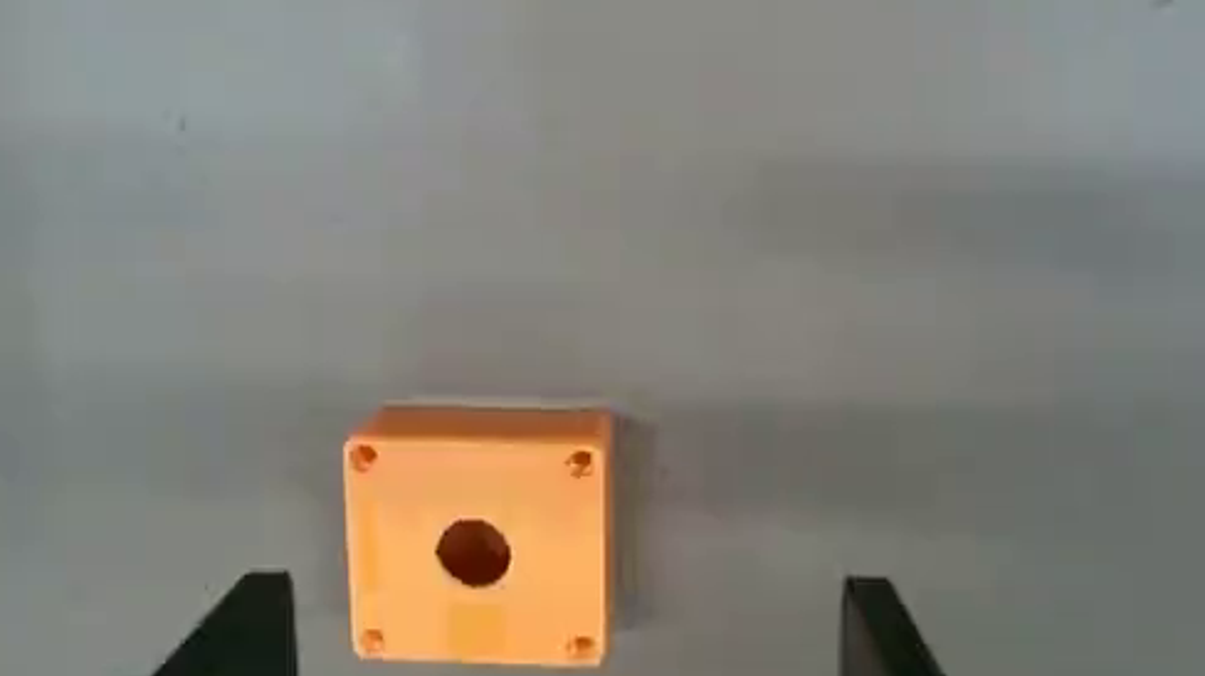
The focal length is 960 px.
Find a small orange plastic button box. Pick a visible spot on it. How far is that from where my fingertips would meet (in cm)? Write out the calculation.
Where the fingertips would meet: at (573, 593), depth ~ 15.6 cm
Small orange plastic button box: at (475, 504), depth ~ 27.5 cm
Forward = object depth - fingertip depth = 27.5 - 15.6 = 11.9 cm
Right of the fingertips ~ -3.4 cm
Down from the fingertips ~ 1.3 cm
Straight-line distance = sqrt(forward**2 + right**2 + down**2) = sqrt(11.9**2 + (-3.4)**2 + 1.3**2) = 12.4 cm
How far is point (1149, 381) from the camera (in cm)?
29.3
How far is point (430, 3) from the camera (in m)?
0.284
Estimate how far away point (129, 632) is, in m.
0.323
